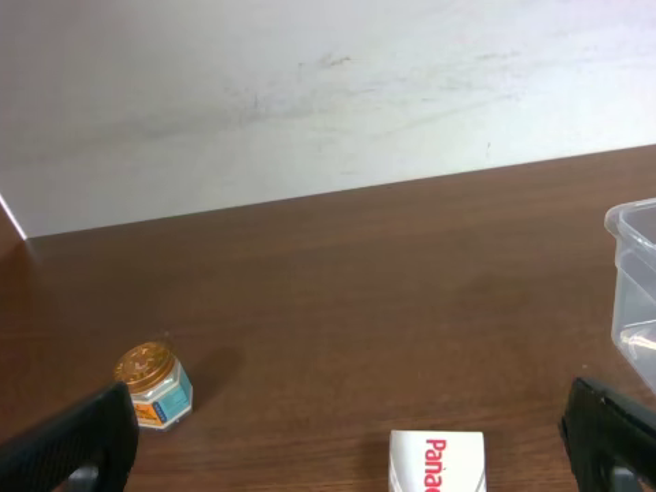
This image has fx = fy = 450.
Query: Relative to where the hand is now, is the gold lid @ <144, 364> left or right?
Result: The gold lid @ <144, 364>? left.
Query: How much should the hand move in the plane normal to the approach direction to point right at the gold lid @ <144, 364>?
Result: You'd move 14.0 cm to the left and 12.8 cm down.
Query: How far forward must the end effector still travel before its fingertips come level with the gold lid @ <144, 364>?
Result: I'd say 15.9 cm.
